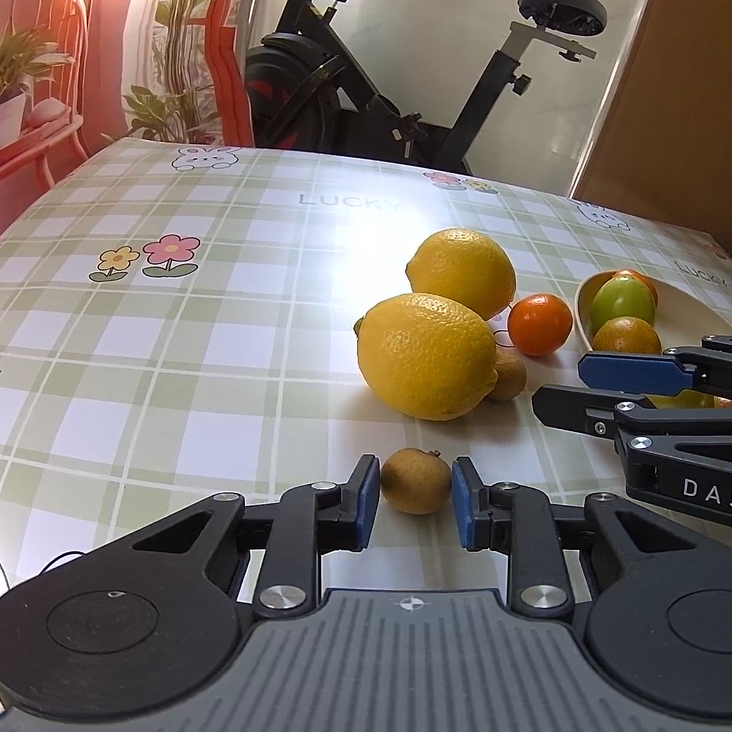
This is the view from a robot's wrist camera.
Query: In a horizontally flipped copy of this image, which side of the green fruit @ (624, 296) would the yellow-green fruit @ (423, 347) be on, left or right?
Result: Right
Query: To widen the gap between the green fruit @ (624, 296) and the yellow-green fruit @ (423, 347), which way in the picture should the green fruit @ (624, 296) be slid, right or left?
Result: Right
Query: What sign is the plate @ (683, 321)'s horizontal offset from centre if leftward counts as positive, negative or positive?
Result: Negative
